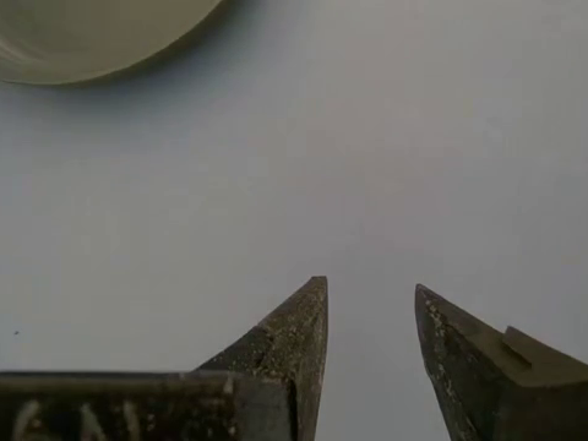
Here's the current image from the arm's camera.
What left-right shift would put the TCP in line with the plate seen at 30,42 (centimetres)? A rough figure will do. The lateral offset of the plate seen at 30,42 from the gripper fingertips is 17 centimetres to the left.
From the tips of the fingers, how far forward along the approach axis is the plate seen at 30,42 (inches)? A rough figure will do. Looking down the gripper's axis, the fingertips are behind the plate seen at 30,42 by 5 inches.
